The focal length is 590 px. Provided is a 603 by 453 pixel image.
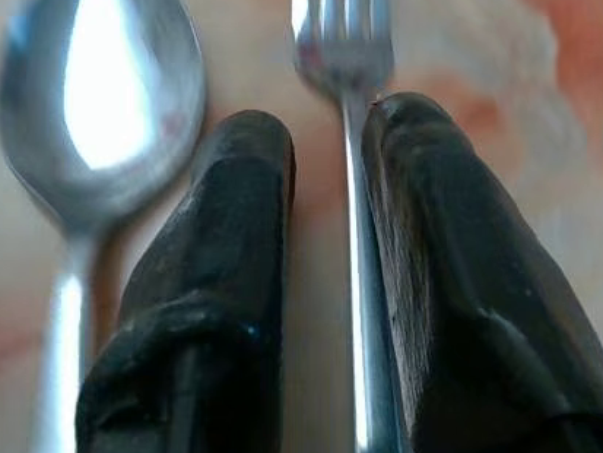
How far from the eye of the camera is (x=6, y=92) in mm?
112

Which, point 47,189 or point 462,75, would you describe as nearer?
point 47,189

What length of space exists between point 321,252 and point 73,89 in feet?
0.180

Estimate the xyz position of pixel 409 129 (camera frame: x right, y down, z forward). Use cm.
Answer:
(1.9, -1.7, 10.2)

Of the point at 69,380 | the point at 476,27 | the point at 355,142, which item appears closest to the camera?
the point at 69,380

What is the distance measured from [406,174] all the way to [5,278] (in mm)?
72

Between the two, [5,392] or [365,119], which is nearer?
[5,392]

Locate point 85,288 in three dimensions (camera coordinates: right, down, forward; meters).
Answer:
(-0.036, 0.010, 0.101)

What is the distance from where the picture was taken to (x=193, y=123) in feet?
0.375

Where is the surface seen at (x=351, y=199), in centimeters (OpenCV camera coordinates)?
(1.0, -0.5, 11.4)

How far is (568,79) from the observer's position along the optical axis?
0.454ft

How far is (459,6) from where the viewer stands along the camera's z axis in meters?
0.150

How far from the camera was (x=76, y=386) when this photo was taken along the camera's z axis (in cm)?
9.2

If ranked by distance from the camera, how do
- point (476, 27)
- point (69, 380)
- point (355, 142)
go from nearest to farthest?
point (69, 380), point (355, 142), point (476, 27)

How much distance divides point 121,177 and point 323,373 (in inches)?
1.94

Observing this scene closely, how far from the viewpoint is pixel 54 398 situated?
0.092 meters

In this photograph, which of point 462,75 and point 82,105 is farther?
point 462,75

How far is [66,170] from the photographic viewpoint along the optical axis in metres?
0.106

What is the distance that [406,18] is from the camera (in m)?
0.147

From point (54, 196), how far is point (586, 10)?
140mm

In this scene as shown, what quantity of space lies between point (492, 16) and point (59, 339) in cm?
12.6

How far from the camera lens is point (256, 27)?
0.141m

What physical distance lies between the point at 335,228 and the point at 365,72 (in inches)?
1.74
